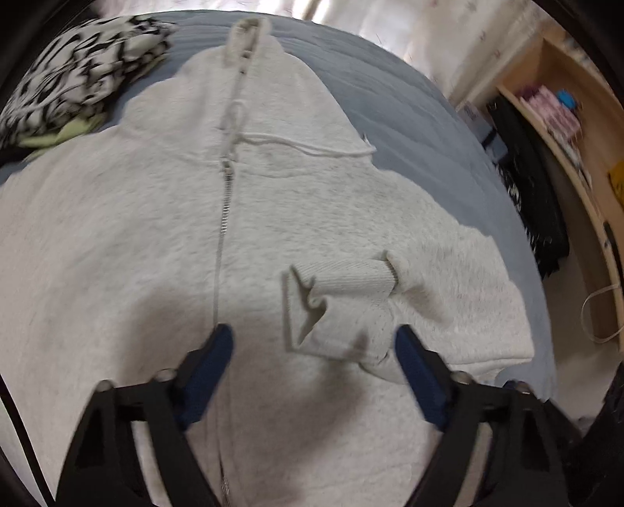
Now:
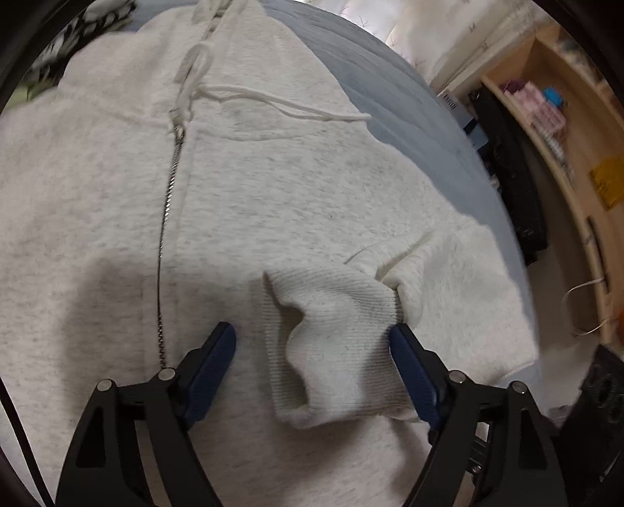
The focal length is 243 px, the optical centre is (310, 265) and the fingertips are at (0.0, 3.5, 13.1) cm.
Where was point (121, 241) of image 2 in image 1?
[191, 249]
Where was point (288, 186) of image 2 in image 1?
[309, 211]
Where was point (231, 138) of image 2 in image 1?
[266, 176]
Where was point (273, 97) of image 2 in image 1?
[296, 142]
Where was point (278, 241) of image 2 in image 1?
[300, 251]
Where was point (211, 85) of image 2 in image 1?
[248, 133]
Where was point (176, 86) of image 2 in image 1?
[221, 132]
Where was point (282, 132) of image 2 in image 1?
[304, 169]
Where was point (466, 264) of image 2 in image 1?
[468, 269]
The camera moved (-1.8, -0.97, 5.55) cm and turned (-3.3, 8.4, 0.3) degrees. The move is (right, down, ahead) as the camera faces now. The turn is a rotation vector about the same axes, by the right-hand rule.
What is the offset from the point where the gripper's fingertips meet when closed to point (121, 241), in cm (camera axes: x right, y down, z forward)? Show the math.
Match in image 1: (191, 249)
Lens distortion: too large to triangulate
Estimated depth ≈ 8.4 cm
Right of the camera ≈ -8.5 cm
Down from the camera ≈ -1.1 cm
Offset = (right, down, depth) − fingertips = (-8.5, -1.1, 8.4) − (0.0, 3.5, 13.1) = (-8.5, -4.6, -4.7) cm
If I closed now, would that point be between the fingertips? no
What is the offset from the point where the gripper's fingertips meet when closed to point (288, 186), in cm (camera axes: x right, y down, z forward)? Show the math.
Match in image 1: (309, 211)
Lens distortion: small
With the camera's turn undone = (309, 211) rotated by (3.3, -8.4, -0.3) degrees = (272, 195)
Shift in x = 272 − 288 = -16 px
Pixels from centre = 272 − 310 = -38 px
Depth = (focal length × move right − pixels from centre × move ahead) ÷ shift = (243 × (-1.8) − (-38) × 5.55) ÷ (-16) = (-437.4 − (-210.9)) ÷ (-16) = -226.5 ÷ (-16) = 14.2 cm
Right of the camera ≈ -1.3 cm
Down from the camera ≈ -4.8 cm
Offset = (right, down, depth) − fingertips = (-1.3, -4.8, 14.2) − (0.0, 3.5, 13.1) = (-1.3, -8.3, 1.1) cm
If I closed now, would that point be between the fingertips? no
